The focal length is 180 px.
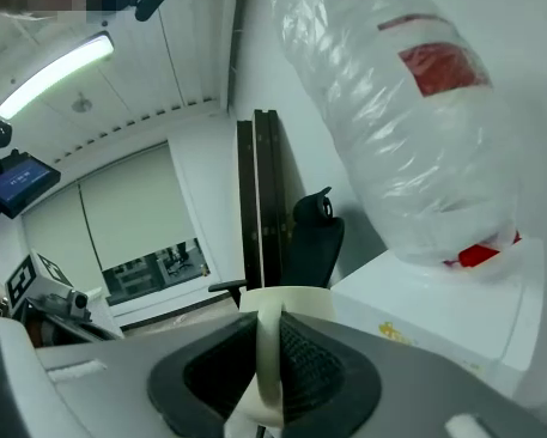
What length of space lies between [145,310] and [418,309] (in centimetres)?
310.1

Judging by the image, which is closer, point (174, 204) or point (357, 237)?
point (357, 237)

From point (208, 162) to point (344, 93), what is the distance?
2.46 meters

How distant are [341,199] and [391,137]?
772mm

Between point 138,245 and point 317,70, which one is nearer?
point 317,70

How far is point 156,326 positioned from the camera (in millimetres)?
2002

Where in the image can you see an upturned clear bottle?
(396, 104)

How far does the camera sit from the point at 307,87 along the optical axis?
0.28 m

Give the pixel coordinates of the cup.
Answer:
[304,298]

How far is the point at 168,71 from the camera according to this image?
1472 mm

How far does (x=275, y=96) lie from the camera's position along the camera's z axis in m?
1.17

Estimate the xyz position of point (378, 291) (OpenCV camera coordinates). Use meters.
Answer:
(0.142, 0.096, 0.211)

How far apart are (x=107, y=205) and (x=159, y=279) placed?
140.1 cm

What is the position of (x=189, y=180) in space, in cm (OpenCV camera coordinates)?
(-114.4, -53.9, 231.5)

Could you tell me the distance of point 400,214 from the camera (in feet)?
0.64

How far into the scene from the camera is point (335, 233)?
0.63 m

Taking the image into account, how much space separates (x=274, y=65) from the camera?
1036 mm

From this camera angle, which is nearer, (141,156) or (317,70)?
(317,70)

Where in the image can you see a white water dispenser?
[455, 309]

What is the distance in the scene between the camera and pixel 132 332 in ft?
6.41
